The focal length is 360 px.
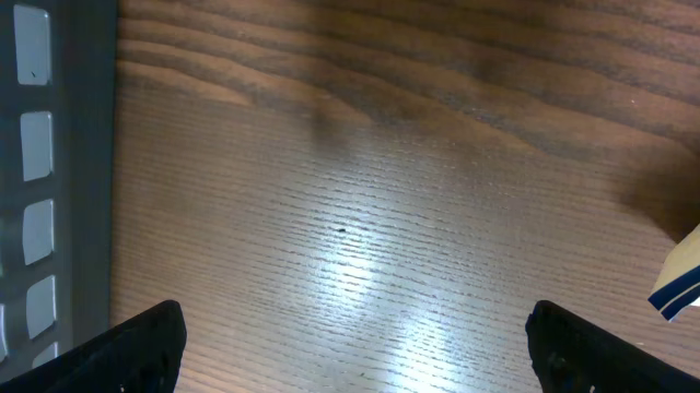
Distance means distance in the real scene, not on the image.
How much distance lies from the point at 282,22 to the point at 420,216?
0.368 feet

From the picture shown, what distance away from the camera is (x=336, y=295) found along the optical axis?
0.628 ft

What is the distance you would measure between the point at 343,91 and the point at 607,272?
5.99 inches

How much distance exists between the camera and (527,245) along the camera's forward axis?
17.0 centimetres

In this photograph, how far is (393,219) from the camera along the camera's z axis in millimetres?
177

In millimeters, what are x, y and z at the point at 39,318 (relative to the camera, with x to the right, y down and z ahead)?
(-134, 52, 151)

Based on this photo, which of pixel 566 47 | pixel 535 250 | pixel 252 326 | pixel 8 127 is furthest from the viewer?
pixel 252 326

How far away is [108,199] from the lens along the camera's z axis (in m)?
0.194

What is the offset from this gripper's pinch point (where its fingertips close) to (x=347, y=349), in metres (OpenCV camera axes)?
(-0.002, 0.052, 0.103)

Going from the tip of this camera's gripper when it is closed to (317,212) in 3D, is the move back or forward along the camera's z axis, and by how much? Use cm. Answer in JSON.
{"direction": "forward", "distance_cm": 8.7}

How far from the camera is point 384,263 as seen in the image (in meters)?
0.183

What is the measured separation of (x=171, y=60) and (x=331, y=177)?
0.098 m

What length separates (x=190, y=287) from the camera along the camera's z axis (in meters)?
0.204

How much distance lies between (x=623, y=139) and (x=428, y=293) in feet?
0.372

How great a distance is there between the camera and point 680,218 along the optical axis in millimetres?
158

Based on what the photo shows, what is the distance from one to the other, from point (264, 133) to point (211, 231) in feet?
0.206

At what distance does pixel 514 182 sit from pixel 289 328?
0.142 meters

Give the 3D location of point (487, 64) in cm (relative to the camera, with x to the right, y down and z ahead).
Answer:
(5.9, -5.8, 15.4)

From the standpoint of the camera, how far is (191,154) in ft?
0.605

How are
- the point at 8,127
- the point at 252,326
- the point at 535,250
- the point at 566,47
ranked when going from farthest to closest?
the point at 252,326 > the point at 535,250 > the point at 566,47 > the point at 8,127

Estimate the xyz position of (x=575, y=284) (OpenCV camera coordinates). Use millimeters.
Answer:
(109, 42, 171)

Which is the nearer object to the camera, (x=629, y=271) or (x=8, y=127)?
(x=8, y=127)

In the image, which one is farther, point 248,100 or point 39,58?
point 248,100

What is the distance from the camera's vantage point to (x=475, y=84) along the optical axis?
157 millimetres

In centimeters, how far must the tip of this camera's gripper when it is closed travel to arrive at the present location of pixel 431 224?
9.1

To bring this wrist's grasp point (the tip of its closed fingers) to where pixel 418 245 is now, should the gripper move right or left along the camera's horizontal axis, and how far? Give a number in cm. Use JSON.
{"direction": "right", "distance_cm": 3.4}
